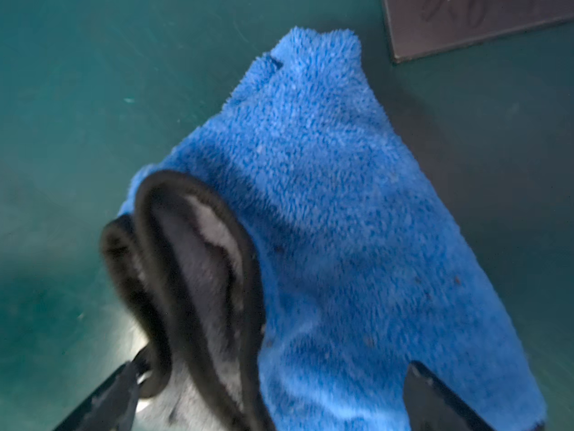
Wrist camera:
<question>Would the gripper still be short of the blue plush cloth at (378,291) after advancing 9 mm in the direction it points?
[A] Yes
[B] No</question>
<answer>A</answer>
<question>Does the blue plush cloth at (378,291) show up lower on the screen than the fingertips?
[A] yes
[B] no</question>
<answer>B</answer>
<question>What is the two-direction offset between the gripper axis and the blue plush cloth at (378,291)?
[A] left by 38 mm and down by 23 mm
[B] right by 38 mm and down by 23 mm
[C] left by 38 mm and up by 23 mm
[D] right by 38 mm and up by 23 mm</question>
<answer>D</answer>
